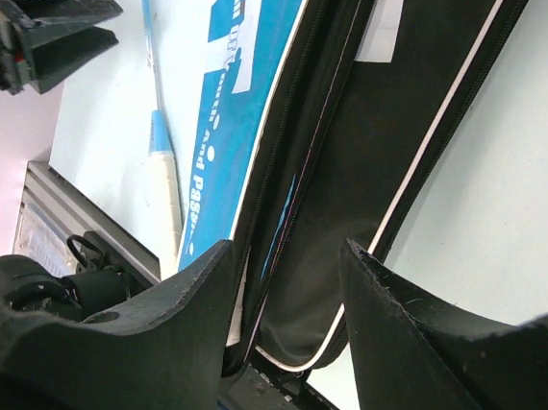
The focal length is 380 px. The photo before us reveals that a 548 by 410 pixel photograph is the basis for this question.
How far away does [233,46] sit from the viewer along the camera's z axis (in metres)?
0.286

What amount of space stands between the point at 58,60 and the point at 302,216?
23.8 centimetres

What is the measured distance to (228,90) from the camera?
0.922 feet

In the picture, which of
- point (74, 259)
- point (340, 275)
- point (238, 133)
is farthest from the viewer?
point (74, 259)

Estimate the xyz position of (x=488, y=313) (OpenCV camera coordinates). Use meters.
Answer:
(0.130, 0.066, 0.220)

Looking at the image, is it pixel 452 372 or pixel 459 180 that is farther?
pixel 459 180

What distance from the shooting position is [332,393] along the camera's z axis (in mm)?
284

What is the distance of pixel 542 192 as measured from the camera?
7.99 inches

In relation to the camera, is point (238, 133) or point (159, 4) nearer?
point (238, 133)

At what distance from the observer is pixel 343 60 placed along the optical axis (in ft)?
0.750

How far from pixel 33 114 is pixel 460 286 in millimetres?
626

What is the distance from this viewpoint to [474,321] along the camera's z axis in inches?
2.70

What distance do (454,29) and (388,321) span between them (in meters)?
0.185

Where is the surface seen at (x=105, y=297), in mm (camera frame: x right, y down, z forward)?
(-176, 96, 396)

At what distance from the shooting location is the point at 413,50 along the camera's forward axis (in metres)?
0.209

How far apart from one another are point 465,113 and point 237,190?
5.95 inches

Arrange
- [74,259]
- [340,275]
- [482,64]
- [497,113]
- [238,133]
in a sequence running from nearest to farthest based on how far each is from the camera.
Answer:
[340,275], [482,64], [497,113], [238,133], [74,259]

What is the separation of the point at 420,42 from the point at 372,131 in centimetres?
5.5

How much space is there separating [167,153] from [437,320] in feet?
1.161

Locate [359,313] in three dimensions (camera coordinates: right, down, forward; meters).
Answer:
(0.024, 0.031, 0.105)

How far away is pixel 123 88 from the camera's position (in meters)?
0.446

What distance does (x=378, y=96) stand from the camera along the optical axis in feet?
0.724

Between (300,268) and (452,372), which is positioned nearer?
(452,372)
